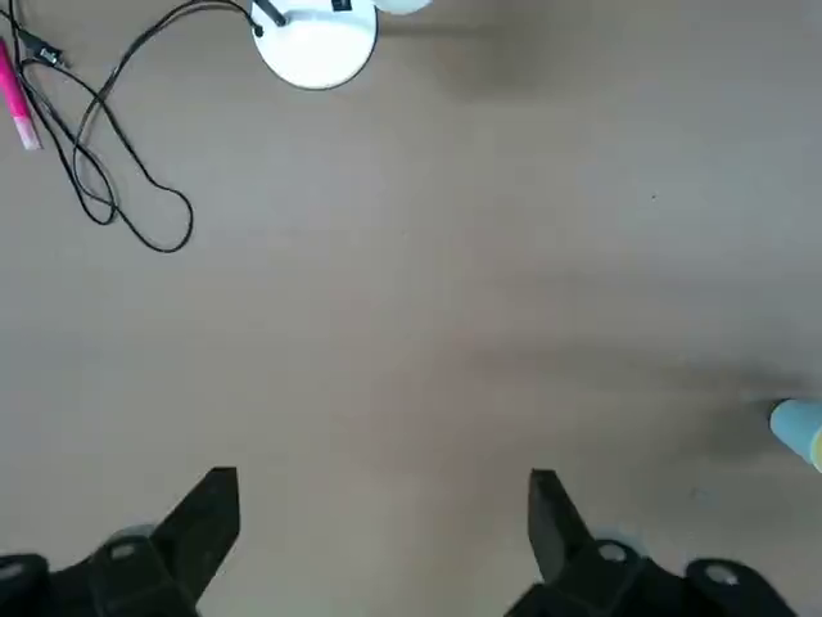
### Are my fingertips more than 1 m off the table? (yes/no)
no

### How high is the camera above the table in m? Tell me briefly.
The camera is at 0.608 m.

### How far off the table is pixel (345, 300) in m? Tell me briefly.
It's 0.000 m up.

